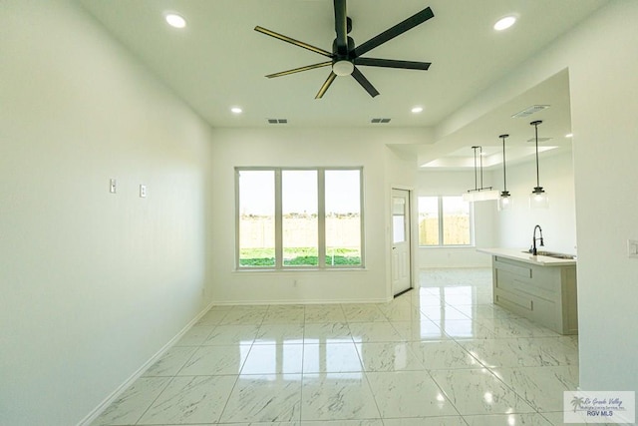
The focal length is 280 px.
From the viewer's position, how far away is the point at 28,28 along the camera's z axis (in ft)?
5.34

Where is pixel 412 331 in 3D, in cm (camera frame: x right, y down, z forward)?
(120, 153, 356)

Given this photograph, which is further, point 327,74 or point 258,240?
point 258,240

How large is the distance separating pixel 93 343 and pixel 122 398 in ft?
2.01

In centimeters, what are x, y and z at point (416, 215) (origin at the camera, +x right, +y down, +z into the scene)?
(199, 6, 564)

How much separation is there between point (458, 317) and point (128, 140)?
15.2 ft

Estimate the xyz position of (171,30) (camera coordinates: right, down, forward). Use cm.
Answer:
(-121, -150, 226)

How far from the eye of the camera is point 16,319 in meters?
1.54

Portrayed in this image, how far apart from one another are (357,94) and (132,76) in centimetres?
241

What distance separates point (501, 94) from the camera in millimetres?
3088

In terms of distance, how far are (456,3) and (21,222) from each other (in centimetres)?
315

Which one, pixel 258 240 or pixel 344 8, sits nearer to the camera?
pixel 344 8

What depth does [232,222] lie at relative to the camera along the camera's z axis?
15.4ft

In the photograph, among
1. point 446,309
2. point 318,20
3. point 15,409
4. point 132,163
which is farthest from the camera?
point 446,309

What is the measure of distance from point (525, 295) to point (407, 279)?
6.56ft

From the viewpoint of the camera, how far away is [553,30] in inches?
89.4

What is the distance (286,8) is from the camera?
2.05m

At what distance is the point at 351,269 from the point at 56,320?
3.74 m

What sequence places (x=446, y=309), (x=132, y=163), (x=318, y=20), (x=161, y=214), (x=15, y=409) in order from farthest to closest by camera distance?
(x=446, y=309), (x=161, y=214), (x=132, y=163), (x=318, y=20), (x=15, y=409)

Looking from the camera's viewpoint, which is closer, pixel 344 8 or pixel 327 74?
pixel 344 8

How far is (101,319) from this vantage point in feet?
7.05

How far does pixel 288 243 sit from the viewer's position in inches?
191

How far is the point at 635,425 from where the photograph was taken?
188cm
